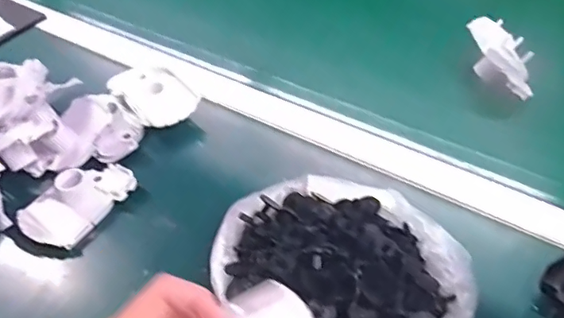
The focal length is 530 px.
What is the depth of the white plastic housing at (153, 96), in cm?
58.2
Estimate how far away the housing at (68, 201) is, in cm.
49.9
